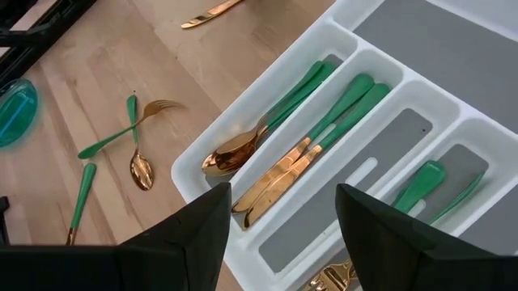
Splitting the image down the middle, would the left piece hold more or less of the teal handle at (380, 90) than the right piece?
less

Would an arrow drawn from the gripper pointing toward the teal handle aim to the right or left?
right

